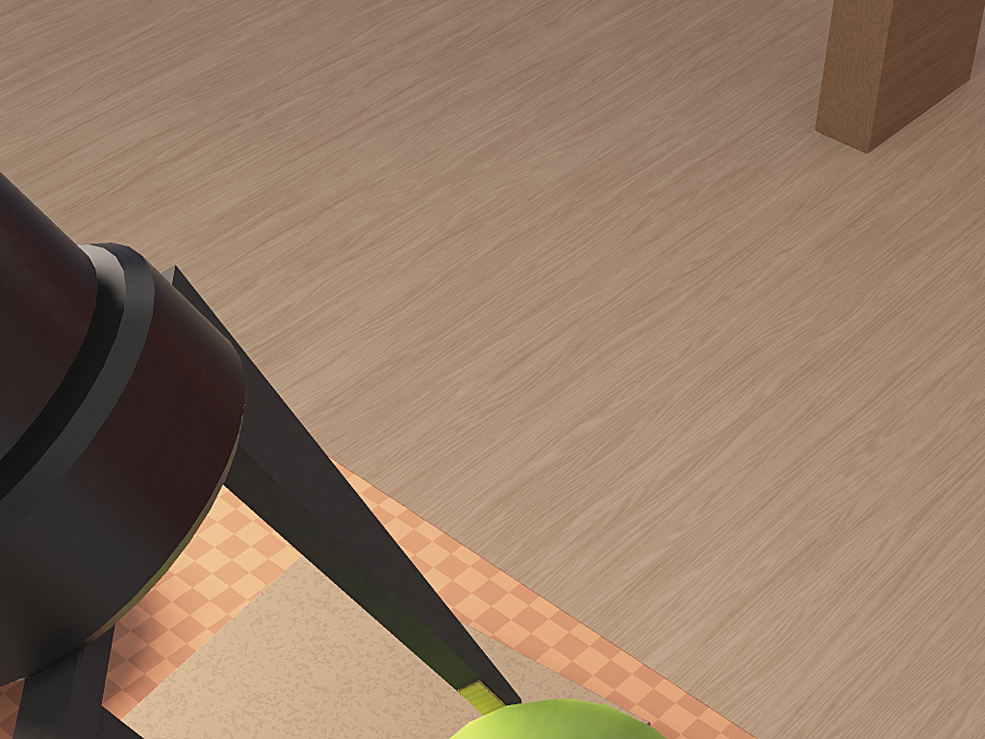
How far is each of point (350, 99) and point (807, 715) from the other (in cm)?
137.9

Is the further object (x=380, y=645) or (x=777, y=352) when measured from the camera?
(x=777, y=352)

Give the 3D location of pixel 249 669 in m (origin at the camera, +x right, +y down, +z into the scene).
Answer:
(-0.108, 0.133, 0.821)

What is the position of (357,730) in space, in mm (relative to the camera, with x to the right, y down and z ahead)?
(-58, 155, 795)

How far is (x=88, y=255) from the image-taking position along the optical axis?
0.941ft

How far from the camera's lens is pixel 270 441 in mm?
346

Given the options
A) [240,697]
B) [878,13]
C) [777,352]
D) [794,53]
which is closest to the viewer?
[240,697]

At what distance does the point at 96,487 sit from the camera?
0.255 metres

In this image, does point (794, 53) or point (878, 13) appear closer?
point (878, 13)

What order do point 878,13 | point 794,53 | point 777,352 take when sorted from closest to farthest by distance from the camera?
point 777,352 < point 878,13 < point 794,53

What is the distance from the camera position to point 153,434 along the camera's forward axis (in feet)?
0.856

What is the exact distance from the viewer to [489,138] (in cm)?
288.4

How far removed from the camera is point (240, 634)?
837mm

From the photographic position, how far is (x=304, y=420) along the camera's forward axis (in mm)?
2365

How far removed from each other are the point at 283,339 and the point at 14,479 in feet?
7.385

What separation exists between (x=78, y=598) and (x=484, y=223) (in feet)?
8.070

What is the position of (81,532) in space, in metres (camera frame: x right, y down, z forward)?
(-0.057, 0.023, 0.255)

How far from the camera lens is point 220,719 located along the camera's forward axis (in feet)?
2.622

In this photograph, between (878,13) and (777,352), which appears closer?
(777,352)

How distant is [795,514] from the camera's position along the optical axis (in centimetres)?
224.5

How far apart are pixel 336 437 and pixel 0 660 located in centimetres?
208.3

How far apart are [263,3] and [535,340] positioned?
103.1 cm

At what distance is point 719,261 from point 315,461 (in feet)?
7.604
